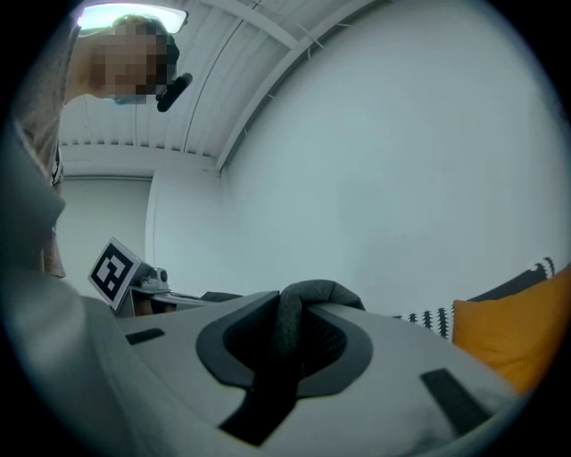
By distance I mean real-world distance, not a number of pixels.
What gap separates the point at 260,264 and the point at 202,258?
750 millimetres

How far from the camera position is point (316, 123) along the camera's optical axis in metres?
0.80

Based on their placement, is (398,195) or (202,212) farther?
(202,212)

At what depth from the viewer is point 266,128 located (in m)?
1.23

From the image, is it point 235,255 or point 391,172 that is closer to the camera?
point 391,172

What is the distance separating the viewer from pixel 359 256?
0.64 metres

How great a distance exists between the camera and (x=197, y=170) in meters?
1.73

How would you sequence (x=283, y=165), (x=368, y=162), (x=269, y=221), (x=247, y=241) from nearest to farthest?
(x=368, y=162) < (x=283, y=165) < (x=269, y=221) < (x=247, y=241)

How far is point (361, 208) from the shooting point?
628mm

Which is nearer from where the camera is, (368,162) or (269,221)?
(368,162)

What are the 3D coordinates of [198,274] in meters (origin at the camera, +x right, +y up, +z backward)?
(-1.016, -0.536, -1.341)

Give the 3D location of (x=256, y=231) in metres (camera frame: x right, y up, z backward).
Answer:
(-0.301, -0.037, -1.315)

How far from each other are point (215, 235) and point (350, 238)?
62.26 inches

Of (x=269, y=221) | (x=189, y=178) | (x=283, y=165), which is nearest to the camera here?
(x=283, y=165)

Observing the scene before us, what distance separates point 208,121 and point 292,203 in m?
1.60

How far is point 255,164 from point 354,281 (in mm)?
1390

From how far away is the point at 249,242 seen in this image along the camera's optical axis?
4.681 ft

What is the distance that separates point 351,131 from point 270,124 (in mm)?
916

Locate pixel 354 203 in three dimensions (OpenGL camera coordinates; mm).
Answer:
(355, 130, -655)

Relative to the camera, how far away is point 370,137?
560 millimetres

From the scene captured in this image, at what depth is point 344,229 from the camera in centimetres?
69.8

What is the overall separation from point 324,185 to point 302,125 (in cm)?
55.2

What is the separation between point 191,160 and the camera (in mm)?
1643
